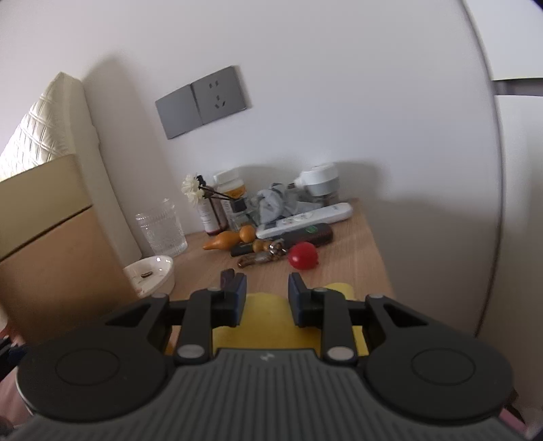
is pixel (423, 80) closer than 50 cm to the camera Yes.
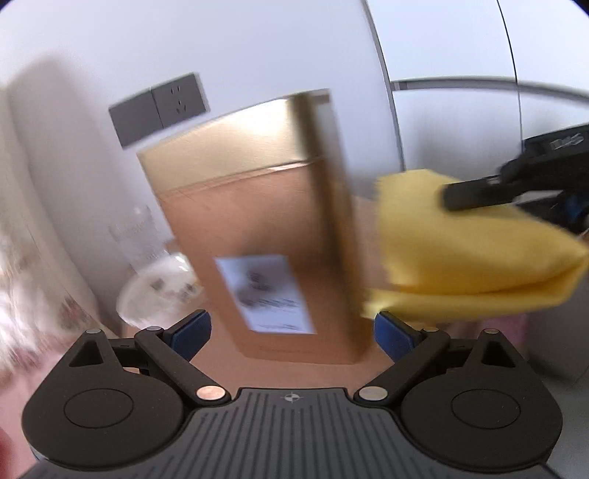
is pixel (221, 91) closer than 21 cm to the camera No.
